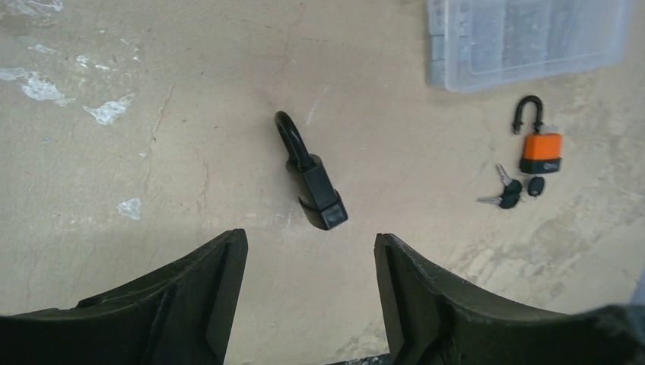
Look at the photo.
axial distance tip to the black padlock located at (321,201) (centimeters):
6.5
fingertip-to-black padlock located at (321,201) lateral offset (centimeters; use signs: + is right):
+0.4
